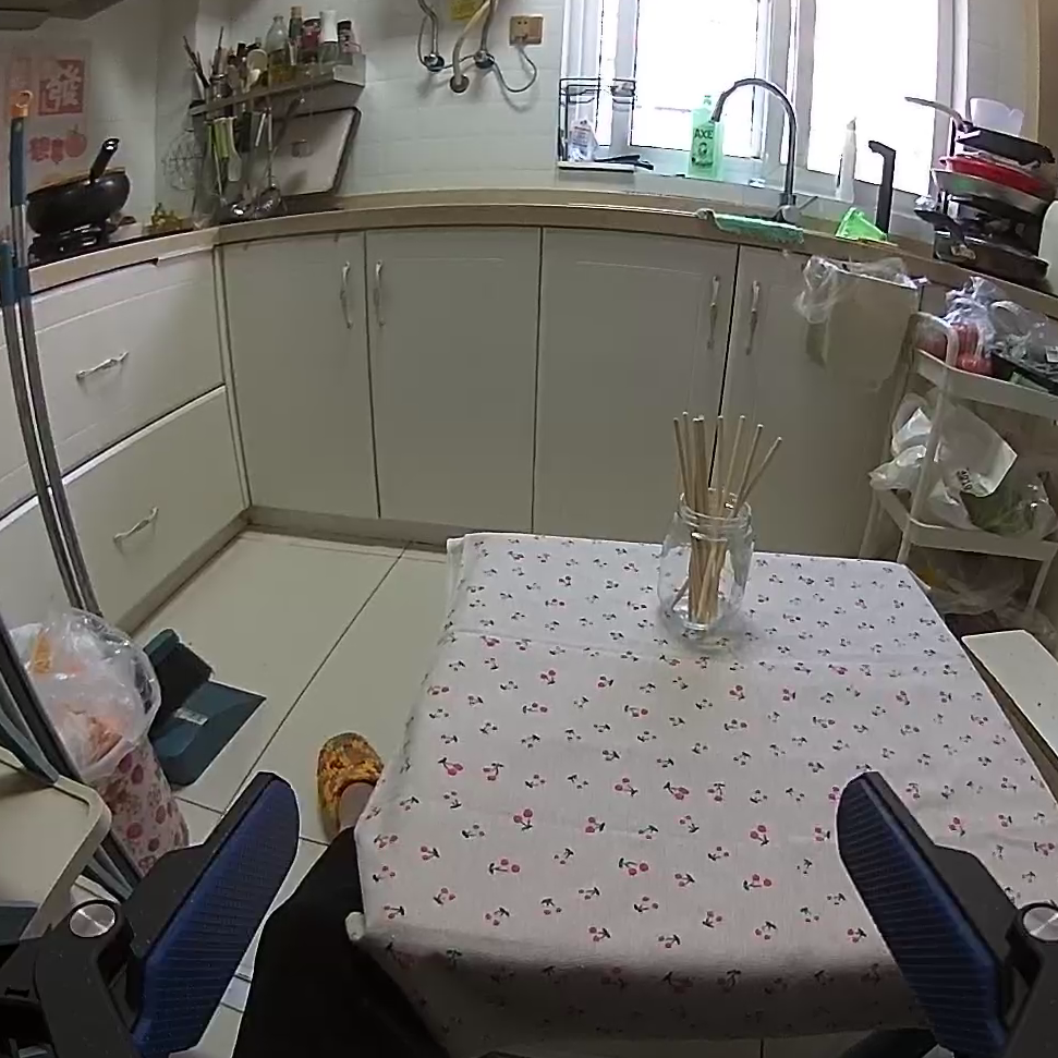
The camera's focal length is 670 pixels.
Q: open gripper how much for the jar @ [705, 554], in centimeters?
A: 8.4 cm.
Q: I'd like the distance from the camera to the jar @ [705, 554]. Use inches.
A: 23.2 in.
